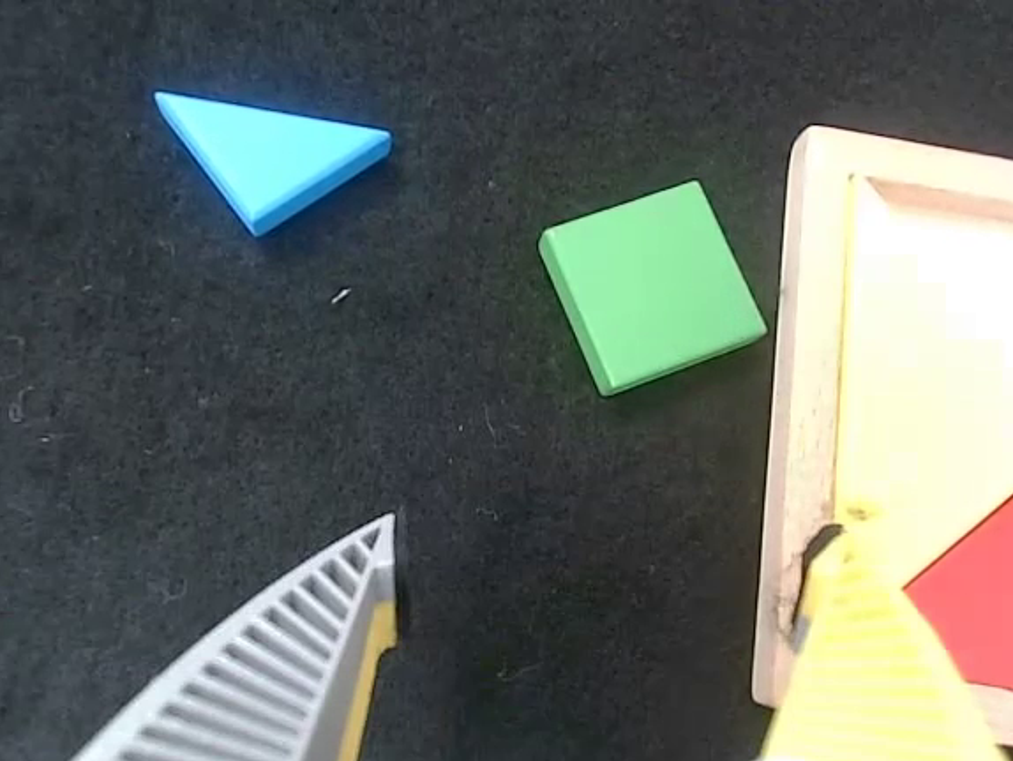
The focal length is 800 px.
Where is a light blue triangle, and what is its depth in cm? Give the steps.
Position in the image: (276, 152)
Edges: (253, 233), (274, 111)
Size in the image = sqrt((274 - 253)^2 + (233 - 111)^2) = 124 px
Physical size: about 2.6 cm
Distance = focal length * physical size / size in the image = 800 * 2.6 / 124 = 16.8 cm
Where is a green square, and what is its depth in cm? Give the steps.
Position in the image: (655, 281)
Edges: (567, 319), (732, 252)
Size in the image = sqrt((732 - 567)^2 + (319 - 252)^2) = 178 px
Physical size: about 3.6 cm
Distance = focal length * physical size / size in the image = 800 * 3.6 / 178 = 16.2 cm
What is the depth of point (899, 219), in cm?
17.2
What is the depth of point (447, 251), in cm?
16.6
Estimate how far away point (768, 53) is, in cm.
18.0
